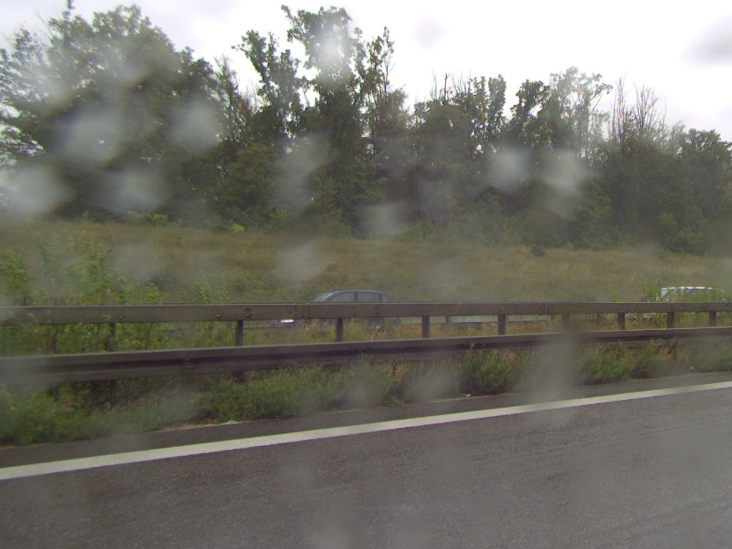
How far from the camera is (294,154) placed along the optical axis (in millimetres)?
62528

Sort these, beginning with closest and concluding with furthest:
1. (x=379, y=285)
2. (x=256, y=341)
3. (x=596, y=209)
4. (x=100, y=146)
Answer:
(x=256, y=341) → (x=379, y=285) → (x=100, y=146) → (x=596, y=209)

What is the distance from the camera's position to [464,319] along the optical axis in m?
11.5

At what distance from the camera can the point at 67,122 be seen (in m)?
40.9

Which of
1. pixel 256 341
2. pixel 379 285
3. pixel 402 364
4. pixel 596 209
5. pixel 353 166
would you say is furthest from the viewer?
pixel 596 209

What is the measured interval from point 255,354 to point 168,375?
111cm

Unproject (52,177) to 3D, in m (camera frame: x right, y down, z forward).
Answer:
(-21.67, -6.44, 42.46)

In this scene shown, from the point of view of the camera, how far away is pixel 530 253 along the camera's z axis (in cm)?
4762

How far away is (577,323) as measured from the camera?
10.7m

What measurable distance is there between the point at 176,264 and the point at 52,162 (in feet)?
51.5

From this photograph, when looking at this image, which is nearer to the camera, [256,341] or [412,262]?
[256,341]

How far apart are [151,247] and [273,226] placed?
1055 centimetres

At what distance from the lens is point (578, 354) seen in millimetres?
8594

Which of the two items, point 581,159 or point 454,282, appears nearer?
point 454,282

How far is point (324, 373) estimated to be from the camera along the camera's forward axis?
23.3 feet

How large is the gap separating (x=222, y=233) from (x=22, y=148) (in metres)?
18.2

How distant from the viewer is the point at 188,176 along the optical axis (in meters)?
49.0

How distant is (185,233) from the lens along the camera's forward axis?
36712 millimetres

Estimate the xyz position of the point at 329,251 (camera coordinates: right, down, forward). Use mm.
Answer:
(-2336, -1413, 38311)

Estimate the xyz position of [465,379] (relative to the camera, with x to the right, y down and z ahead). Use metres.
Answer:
(1.37, 1.39, 7.97)

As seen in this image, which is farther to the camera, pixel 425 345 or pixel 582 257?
pixel 582 257

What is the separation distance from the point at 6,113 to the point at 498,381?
42.5m

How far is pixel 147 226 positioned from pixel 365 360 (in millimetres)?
32563
